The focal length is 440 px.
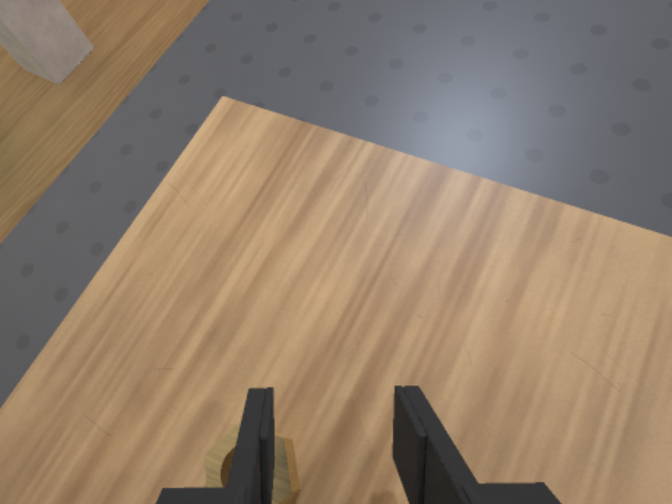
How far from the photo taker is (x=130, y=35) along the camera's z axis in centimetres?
136.1

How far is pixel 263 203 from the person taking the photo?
0.184 meters

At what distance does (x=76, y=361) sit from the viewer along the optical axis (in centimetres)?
16.4

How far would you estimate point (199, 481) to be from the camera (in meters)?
0.142

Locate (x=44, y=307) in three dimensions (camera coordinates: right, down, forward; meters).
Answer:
(-0.123, 0.023, 0.176)

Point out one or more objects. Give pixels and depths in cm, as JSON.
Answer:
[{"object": "nut", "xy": [284, 466], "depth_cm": 12.9}]

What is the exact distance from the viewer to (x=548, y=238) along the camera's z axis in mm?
164

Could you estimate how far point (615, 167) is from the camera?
173 millimetres

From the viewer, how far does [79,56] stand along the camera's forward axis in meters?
1.325

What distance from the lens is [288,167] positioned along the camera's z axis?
19.1cm

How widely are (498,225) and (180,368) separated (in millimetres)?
129

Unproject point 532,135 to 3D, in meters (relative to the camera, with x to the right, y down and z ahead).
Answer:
(0.077, -0.046, 0.183)

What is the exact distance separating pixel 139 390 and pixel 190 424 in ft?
0.080
